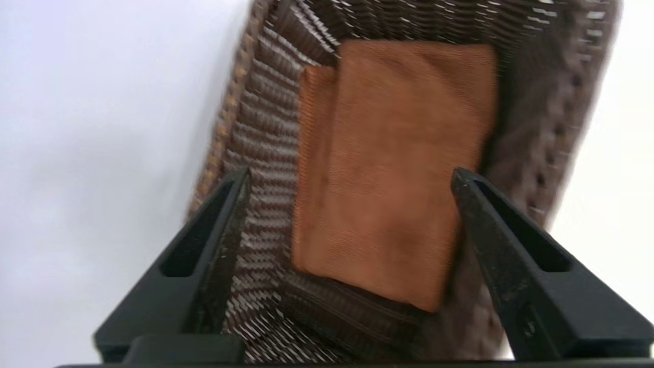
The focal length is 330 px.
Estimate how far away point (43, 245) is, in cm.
32.9
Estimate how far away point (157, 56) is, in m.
0.328
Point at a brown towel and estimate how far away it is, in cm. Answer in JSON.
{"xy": [398, 110], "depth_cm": 23.1}
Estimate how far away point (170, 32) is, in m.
0.325
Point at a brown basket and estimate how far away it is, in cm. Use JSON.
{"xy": [305, 320], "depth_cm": 28.4}
